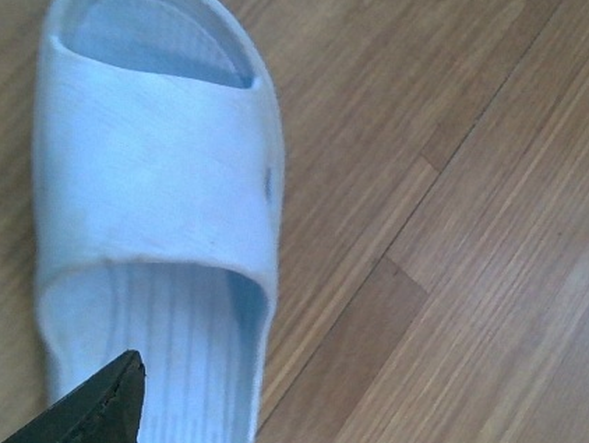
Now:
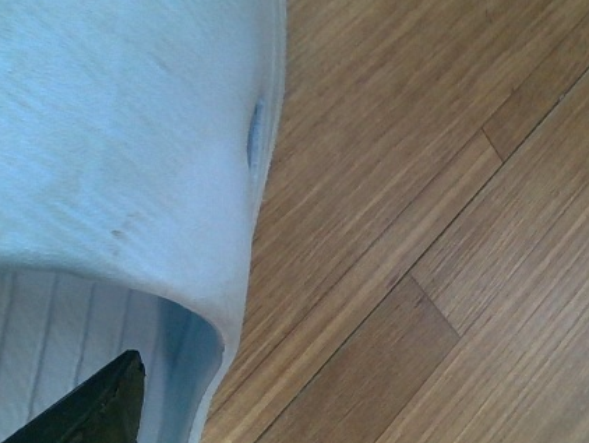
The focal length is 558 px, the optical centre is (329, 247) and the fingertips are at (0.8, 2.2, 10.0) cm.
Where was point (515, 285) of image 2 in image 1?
[465, 254]
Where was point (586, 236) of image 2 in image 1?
[514, 214]
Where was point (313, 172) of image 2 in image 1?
[310, 199]
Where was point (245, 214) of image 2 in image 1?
[269, 228]
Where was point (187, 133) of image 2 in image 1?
[235, 191]
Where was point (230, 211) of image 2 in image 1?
[262, 227]
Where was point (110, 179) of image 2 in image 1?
[206, 218]
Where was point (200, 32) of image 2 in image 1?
[233, 139]
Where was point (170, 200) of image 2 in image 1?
[233, 225]
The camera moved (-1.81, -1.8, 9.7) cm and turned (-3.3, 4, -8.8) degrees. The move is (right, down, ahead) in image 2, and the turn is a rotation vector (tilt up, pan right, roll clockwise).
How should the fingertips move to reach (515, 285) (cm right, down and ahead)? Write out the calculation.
Same point in image 1: (465, 254)
Lens distortion: small
With the camera's turn undone = (465, 254) rotated by (3.3, -4, 8.8) degrees = (424, 240)
Disparity in x = 424 − 515 = -91 px
Pixels from centre = 424 − 329 = 95 px
Depth = (focal length × move right − pixels from centre × move ahead) ÷ disparity = (558 × (-1.81) − 95 × 9.7) ÷ (-91) = (-1009.98 − 921.5) ÷ (-91) = -1931.48 ÷ (-91) = 21.2 cm
Right of the camera = (x − centre x) × depth ÷ focal length = (515 − 329) × 21.2 ÷ 558 = 7.1 cm
Down from the camera = (y − centre y) × depth ÷ focal length = (285 − 247) × 21.2 ÷ 558 = 1.4 cm
Offset = (right, down, depth) − fingertips = (7.1, 1.4, 21.2) − (0.8, 2.2, 10.0) = (6.3, -0.8, 11.2) cm
Between the fingers? no
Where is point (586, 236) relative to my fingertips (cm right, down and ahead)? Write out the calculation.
Same point in image 1: (514, 214)
Lens distortion: small
With the camera's turn undone = (514, 214) rotated by (3.3, -4, 8.8) degrees = (478, 208)
Disparity in x = 478 − 586 = -108 px
Pixels from centre = 478 − 329 = 149 px
Depth = (focal length × move right − pixels from centre × move ahead) ÷ disparity = (558 × (-1.81) − 149 × 9.7) ÷ (-108) = (-1009.98 − 1445.3) ÷ (-108) = -2455.28 ÷ (-108) = 22.7 cm
Right of the camera = (x − centre x) × depth ÷ focal length = (586 − 329) × 22.7 ÷ 558 = 10.5 cm
Down from the camera = (y − centre y) × depth ÷ focal length = (236 − 247) × 22.7 ÷ 558 = -0.4 cm
Offset = (right, down, depth) − fingertips = (10.5, -0.4, 22.7) − (0.8, 2.2, 10.0) = (9.7, -2.6, 12.7) cm
Between the fingers? no
